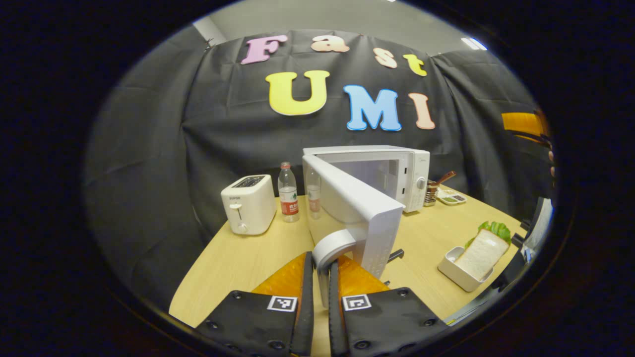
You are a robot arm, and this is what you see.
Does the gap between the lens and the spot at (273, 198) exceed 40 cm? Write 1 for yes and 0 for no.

1

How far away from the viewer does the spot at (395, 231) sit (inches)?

approximately 4.8 in

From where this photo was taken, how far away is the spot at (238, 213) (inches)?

approximately 17.5 in

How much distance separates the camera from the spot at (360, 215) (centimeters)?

approximately 12.1 cm

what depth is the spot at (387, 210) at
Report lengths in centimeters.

approximately 11.2 cm

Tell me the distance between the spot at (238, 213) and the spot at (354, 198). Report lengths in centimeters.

approximately 42.9 cm

